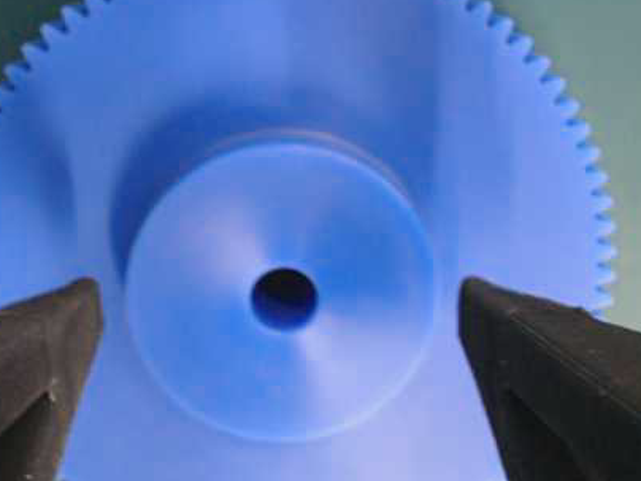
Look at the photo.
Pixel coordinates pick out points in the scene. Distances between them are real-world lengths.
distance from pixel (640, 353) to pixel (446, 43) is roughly 3.0 inches
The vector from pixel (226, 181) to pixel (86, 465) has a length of 2.7 inches.
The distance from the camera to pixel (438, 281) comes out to 7.1 inches.
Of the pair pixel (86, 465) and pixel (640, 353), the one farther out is pixel (86, 465).
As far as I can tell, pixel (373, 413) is 7.9 inches from the camera.
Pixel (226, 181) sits 6.8 inches from the camera.
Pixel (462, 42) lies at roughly 7.0 inches from the camera.
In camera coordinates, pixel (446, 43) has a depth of 7.0 inches.
